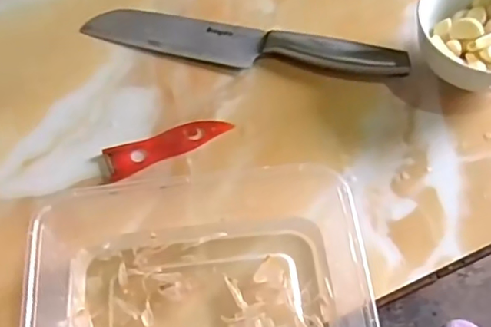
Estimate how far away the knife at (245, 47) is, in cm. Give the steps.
Edge pixels: (83, 24), (410, 72)
Real span across the line of sight ≈ 29.3 cm
Span in the image = √((410 − 83)² + (72 − 24)²) = 331 px
Focal length ≈ 550 px
Distance = focal length × real span ÷ span in the image = 550 × 29.3 ÷ 331 = 48.7 cm
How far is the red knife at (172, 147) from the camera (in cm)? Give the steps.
Edge pixels: (104, 167), (234, 126)
Real span across the line of sight ≈ 11.2 cm
Span in the image = √((234 − 104)² + (167 − 126)²) = 136 px
Distance = focal length × real span ÷ span in the image = 550 × 11.2 ÷ 136 = 45.3 cm
